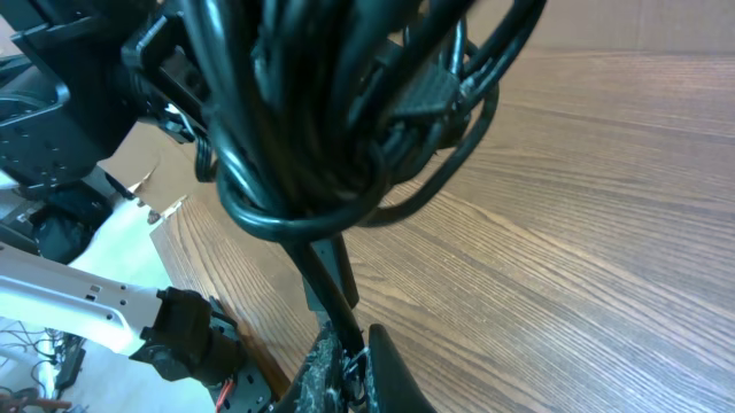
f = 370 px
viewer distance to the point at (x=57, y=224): 305 cm.
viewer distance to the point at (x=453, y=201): 56 cm.
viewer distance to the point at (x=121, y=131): 22 cm.
